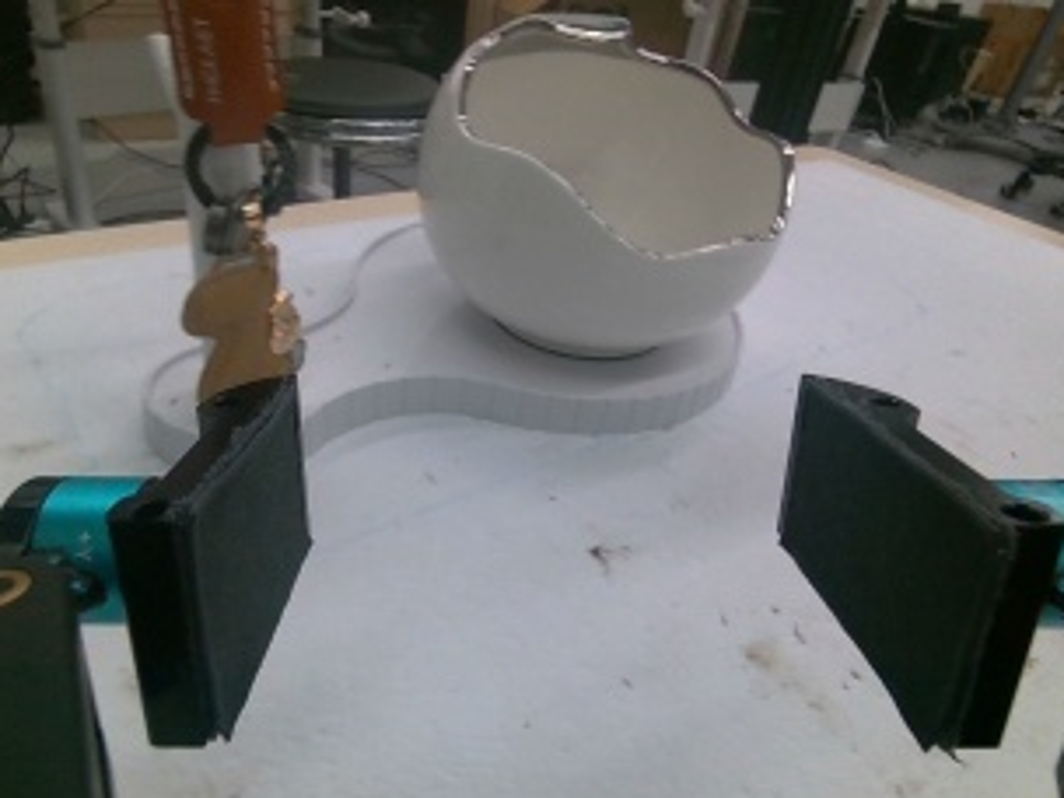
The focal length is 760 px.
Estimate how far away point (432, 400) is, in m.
0.27
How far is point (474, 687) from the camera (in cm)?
18.5
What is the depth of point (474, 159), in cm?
24.3
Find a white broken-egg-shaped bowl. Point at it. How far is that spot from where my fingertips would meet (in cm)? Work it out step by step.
Where the fingertips would meet: at (544, 470), depth ~ 11.4 cm
White broken-egg-shaped bowl: at (610, 187), depth ~ 33.3 cm
Forward = object depth - fingertip depth = 33.3 - 11.4 = 21.9 cm
Right of the fingertips ~ 4.8 cm
Down from the fingertips ~ -11.0 cm
Total distance = sqrt(forward**2 + right**2 + down**2) = sqrt(21.9**2 + 4.8**2 + (-11.0)**2) = 25.0 cm
